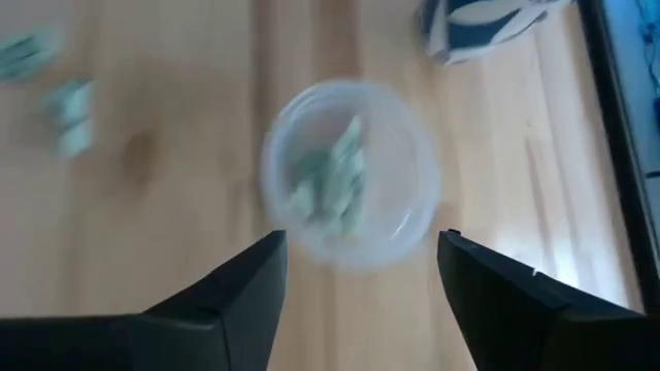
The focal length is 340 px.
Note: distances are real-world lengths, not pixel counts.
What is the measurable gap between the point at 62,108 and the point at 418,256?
24.0cm

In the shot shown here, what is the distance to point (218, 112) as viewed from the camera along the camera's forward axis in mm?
213

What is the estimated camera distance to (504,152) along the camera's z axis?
1.023 ft

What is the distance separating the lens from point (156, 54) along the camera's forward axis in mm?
205

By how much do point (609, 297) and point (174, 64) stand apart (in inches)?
17.17

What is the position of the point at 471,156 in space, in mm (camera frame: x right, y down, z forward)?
(121, -27, 294)

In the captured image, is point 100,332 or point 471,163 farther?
point 471,163

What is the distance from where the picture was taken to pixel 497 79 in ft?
1.076

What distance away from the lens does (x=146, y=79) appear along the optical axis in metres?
0.201

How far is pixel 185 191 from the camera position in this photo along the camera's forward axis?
197 millimetres

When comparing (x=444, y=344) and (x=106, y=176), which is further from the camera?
(x=444, y=344)

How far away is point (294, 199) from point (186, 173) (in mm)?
68

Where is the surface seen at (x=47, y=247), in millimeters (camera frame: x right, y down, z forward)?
(-143, 31, 166)

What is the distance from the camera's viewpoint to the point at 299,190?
224mm

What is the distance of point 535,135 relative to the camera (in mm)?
334

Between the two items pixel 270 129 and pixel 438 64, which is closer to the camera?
pixel 270 129

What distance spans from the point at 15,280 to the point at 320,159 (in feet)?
0.570
